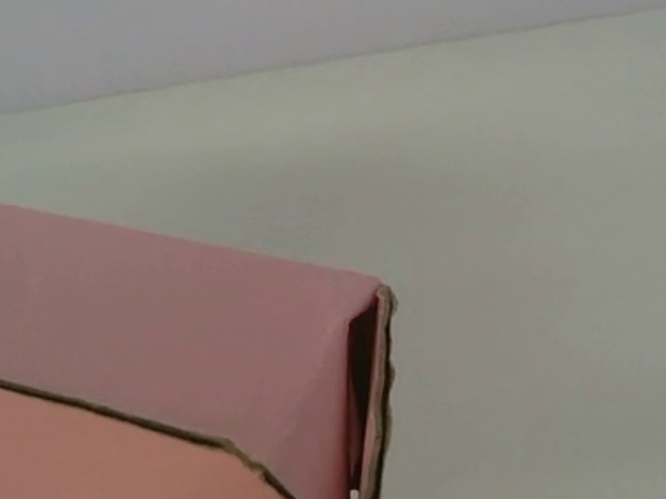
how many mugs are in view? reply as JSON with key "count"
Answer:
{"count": 0}
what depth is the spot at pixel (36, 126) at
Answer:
543 mm
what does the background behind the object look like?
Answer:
It's a plain, pale grey-green surface with a lavender-grey area above it.
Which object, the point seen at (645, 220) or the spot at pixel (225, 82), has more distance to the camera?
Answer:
the spot at pixel (225, 82)
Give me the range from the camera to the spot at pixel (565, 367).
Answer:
330 mm
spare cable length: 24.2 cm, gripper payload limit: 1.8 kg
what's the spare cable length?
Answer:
The spare cable is 24.2 cm long.
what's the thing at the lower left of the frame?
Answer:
It looks like part of a pink cardboard box with brown cut edges.
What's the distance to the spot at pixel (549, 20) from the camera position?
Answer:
482 mm
